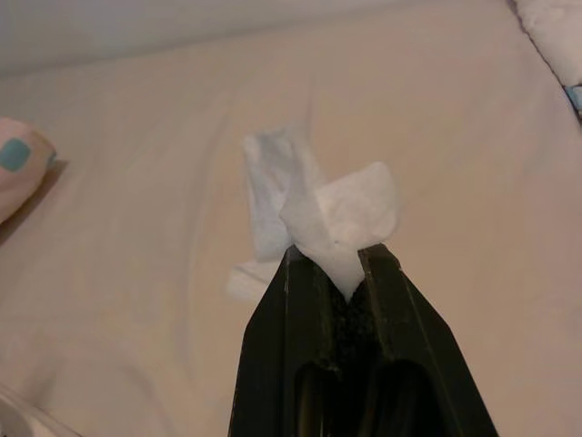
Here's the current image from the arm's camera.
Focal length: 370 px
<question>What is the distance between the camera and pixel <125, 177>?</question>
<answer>530 mm</answer>
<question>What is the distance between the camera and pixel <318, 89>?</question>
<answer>583 mm</answer>
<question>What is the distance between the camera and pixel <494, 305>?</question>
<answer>310 mm</answer>
